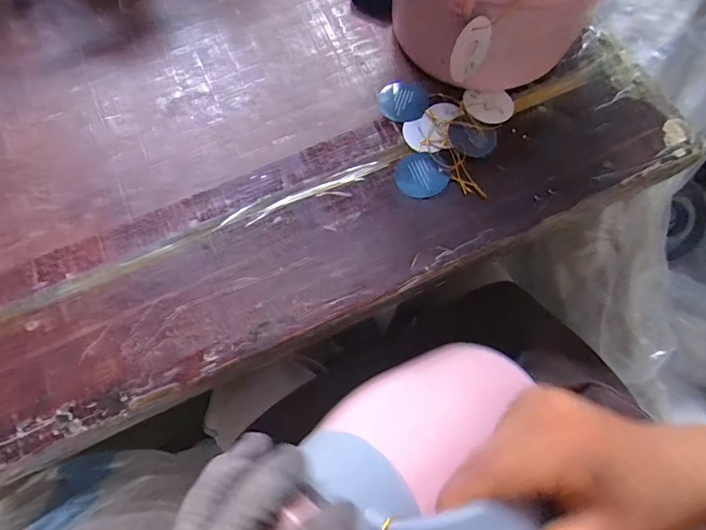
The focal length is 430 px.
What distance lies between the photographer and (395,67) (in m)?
0.47

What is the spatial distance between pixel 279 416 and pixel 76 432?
0.18 m

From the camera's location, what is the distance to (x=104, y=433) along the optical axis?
356 mm

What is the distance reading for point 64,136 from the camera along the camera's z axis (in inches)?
17.50

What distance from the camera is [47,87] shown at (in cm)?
46.8

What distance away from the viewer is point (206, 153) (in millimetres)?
439

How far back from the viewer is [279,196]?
1.386ft

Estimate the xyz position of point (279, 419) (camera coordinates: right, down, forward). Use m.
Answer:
(-0.077, 0.161, 0.454)

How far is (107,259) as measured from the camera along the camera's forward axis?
0.40m

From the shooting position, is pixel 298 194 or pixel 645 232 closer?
pixel 298 194

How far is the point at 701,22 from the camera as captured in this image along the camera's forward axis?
1.660 feet

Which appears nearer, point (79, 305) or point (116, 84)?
point (79, 305)

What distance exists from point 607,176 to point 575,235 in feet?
0.54

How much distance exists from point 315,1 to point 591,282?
19.72 inches

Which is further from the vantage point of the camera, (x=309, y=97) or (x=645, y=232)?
(x=645, y=232)

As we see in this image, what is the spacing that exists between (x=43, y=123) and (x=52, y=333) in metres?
0.23

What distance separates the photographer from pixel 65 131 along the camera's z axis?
446 millimetres

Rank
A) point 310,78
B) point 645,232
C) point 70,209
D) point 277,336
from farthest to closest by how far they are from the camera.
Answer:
point 645,232, point 310,78, point 70,209, point 277,336

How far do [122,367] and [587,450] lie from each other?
34.9 centimetres

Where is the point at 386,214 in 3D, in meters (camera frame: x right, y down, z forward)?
(0.032, -0.048, 0.415)

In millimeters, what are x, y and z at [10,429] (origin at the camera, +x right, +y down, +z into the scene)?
(-278, 134, 352)

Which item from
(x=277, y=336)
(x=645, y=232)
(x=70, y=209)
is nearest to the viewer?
(x=277, y=336)

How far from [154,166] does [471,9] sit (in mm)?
326
